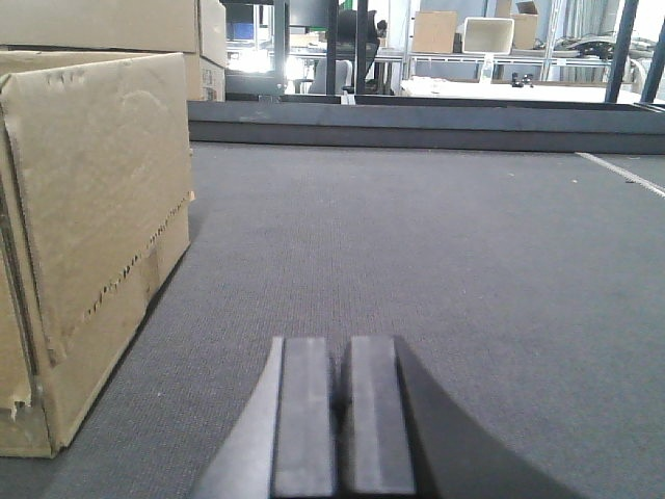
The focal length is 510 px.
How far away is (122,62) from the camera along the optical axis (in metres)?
0.34

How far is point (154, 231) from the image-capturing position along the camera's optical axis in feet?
1.36

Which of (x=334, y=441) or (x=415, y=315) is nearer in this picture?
(x=334, y=441)

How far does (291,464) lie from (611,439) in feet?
0.99

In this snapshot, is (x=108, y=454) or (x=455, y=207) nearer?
(x=108, y=454)

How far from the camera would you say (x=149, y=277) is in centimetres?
41.1

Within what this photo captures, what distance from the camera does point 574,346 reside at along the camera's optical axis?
0.39 m

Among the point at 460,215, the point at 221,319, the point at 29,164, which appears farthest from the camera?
the point at 460,215

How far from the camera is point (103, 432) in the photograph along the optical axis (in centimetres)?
29.9

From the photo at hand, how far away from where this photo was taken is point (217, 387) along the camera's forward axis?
0.34 meters

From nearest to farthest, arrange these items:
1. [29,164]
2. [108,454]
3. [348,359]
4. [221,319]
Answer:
[348,359], [29,164], [108,454], [221,319]

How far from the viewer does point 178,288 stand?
18.00 inches

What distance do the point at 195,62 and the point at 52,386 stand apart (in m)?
0.79

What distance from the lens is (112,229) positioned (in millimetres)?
328

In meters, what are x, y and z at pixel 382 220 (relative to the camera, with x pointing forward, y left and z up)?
(0.634, -0.065, 0.015)

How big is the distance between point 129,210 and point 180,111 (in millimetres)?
150

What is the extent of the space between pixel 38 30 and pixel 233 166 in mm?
436

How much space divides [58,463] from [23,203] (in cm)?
14.6

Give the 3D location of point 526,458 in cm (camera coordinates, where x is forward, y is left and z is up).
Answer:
(29.4, -11.1, -12.9)

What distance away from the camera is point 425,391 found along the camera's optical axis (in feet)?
0.30

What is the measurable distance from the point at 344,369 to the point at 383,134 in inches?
35.60

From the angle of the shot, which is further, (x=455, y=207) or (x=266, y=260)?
(x=455, y=207)

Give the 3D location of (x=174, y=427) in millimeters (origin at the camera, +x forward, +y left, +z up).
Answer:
(304, 92, -115)
